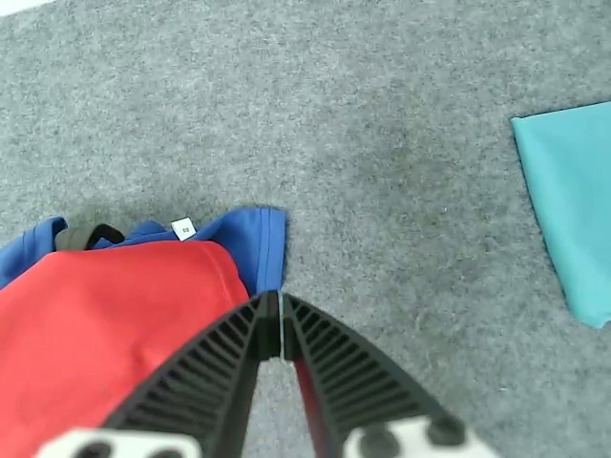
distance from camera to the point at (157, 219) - 0.337 metres
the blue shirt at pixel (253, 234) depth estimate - 0.315 metres
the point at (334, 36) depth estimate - 0.355 metres
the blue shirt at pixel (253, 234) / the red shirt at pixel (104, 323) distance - 0.122 metres
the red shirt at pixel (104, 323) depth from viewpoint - 0.223 metres
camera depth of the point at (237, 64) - 0.358 metres
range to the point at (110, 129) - 0.356 metres
